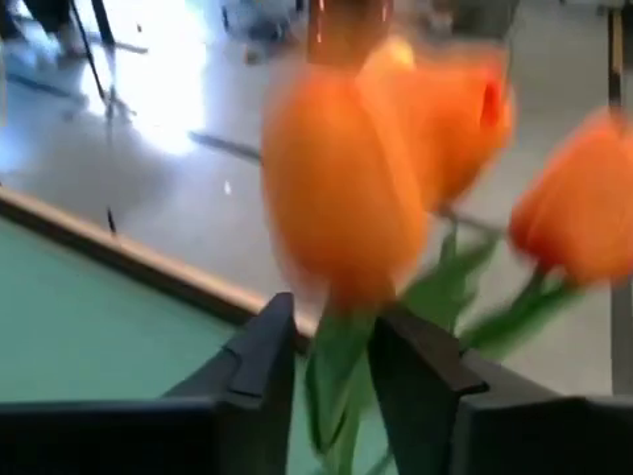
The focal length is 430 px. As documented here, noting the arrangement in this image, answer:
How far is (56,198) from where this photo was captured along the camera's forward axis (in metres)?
1.846

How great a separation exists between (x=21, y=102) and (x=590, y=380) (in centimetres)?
306.2

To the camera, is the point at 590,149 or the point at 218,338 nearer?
the point at 590,149

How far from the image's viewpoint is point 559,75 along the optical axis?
9.741ft

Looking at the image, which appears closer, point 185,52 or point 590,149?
point 590,149

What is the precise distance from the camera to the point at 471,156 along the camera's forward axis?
3.68 inches

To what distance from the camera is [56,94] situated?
2498 mm

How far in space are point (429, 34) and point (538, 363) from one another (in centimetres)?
223.7

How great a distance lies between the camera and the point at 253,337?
0.252ft

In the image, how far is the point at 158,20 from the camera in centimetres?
340.9

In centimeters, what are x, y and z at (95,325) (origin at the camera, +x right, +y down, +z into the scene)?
(-22.3, 8.8, 42.0)

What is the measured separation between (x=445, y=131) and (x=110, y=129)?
2.515 m

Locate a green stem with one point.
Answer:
[332,370]

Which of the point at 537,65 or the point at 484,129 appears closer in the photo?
the point at 484,129

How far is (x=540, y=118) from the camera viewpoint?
2555 mm

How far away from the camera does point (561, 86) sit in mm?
2858

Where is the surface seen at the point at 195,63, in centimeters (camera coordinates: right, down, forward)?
(-82.1, -117.5, 285.9)

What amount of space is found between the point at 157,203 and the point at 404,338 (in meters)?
1.919
